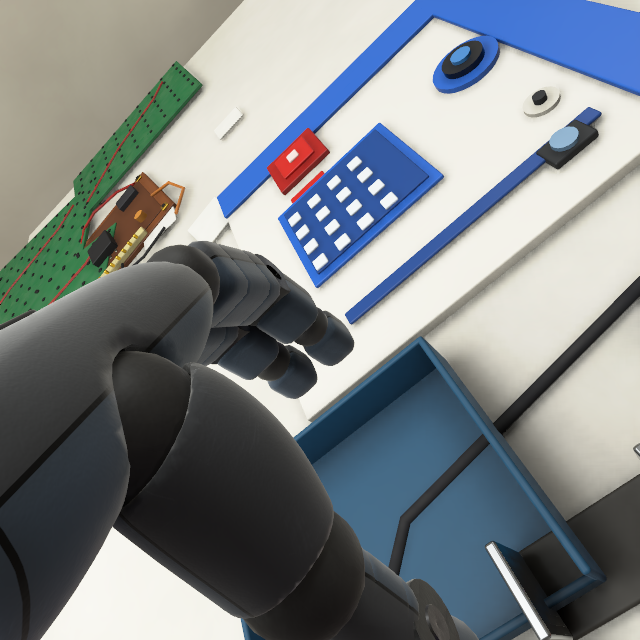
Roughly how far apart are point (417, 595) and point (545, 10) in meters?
0.581

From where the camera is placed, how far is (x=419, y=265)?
44.2 centimetres

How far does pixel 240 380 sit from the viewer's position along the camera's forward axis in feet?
1.787

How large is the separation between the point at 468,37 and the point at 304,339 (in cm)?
54.4

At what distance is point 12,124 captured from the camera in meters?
1.369

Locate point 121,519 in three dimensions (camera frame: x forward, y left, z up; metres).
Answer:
(0.069, 0.028, -0.028)

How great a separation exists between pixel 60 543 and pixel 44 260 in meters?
1.267

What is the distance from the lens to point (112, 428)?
0.062 metres

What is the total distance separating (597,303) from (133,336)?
0.352 metres

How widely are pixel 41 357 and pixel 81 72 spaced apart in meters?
1.573

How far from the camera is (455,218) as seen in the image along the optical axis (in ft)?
1.476

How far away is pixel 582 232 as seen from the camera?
38.1 cm

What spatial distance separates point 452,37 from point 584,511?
0.534m

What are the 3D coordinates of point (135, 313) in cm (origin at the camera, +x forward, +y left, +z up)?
(8.1, 3.0, 0.1)

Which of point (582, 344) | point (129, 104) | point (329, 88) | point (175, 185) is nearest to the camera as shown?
point (582, 344)

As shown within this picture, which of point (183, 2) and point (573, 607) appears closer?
point (573, 607)

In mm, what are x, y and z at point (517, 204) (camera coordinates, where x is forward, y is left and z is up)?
(415, -165, 96)

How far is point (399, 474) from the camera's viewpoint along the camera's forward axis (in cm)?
37.3

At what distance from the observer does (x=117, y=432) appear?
0.207 ft

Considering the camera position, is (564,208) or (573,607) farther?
(564,208)

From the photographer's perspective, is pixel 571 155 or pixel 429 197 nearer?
pixel 571 155

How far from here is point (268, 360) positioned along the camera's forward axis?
16.9 centimetres

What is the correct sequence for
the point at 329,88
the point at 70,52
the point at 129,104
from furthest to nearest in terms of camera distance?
the point at 129,104 → the point at 70,52 → the point at 329,88
